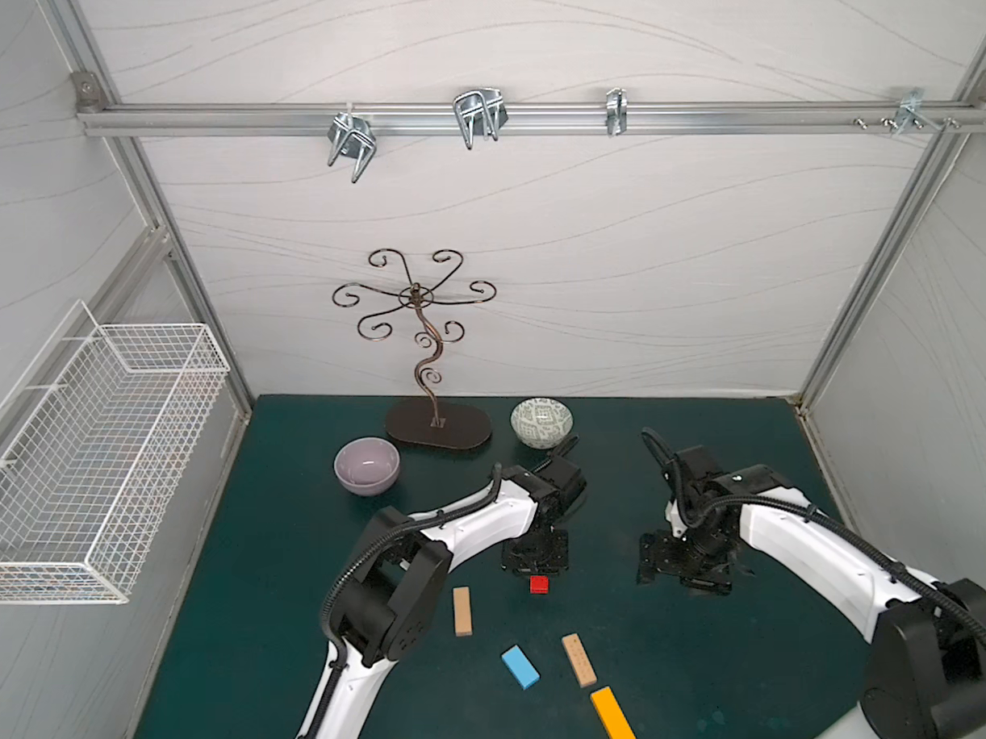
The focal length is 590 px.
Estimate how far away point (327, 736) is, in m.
0.61
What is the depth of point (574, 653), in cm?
88.5
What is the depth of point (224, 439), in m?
1.21
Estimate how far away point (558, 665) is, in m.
0.88
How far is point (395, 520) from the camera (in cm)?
59.7
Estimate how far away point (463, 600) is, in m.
0.94
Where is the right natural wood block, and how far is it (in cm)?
(585, 675), 86.4 cm
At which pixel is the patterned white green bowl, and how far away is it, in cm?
(540, 423), 118.9 cm
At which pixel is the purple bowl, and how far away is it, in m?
(367, 465), 1.091 m
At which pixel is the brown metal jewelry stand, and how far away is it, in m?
(461, 426), 1.179 m
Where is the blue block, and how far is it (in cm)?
(522, 669), 87.2 cm
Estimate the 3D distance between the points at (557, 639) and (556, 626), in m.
0.03
